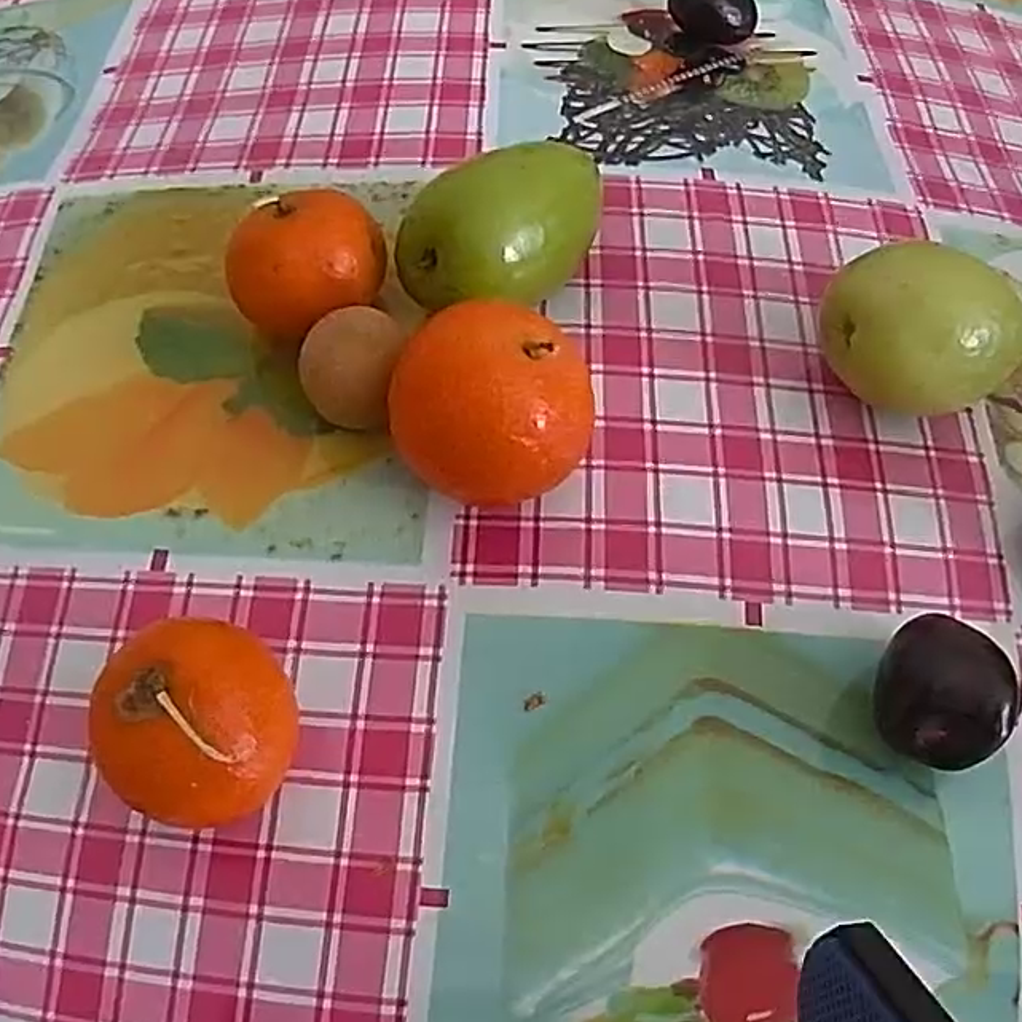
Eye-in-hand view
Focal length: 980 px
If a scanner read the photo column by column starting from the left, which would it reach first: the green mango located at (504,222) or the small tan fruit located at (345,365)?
The small tan fruit
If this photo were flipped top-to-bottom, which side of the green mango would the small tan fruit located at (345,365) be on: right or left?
Left
